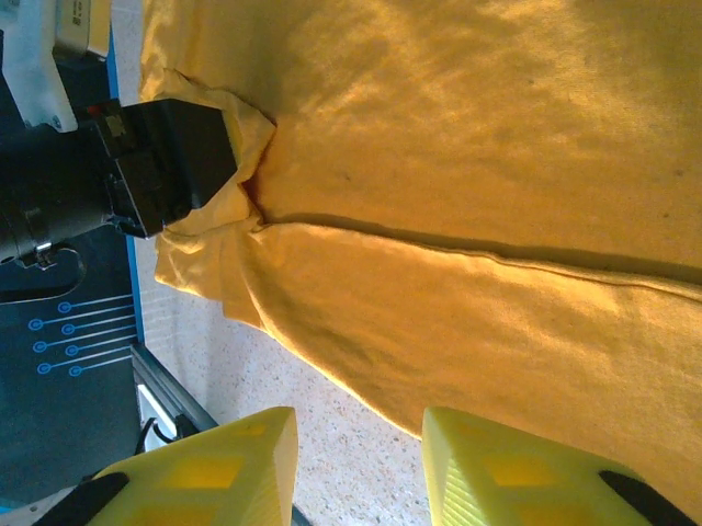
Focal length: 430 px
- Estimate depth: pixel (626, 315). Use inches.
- 6.1 in.
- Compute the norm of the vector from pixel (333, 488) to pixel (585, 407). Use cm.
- 22.0 cm.
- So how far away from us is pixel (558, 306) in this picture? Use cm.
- 17.4 cm.
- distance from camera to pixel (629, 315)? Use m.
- 0.155 m.
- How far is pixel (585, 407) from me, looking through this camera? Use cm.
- 17.3 cm.
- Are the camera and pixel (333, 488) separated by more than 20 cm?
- Yes.
